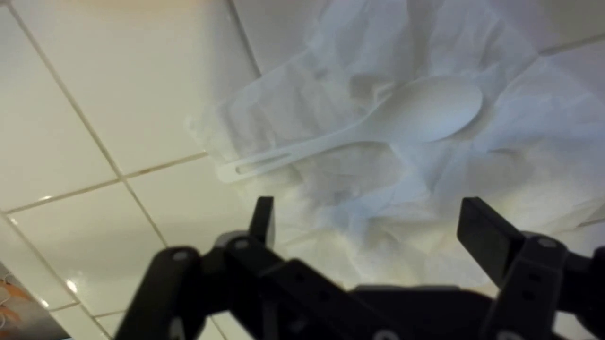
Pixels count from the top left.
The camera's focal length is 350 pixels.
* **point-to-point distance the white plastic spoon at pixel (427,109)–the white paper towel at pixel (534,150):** 6.5 cm
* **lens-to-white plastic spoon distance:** 18.2 cm
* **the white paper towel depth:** 18.9 cm
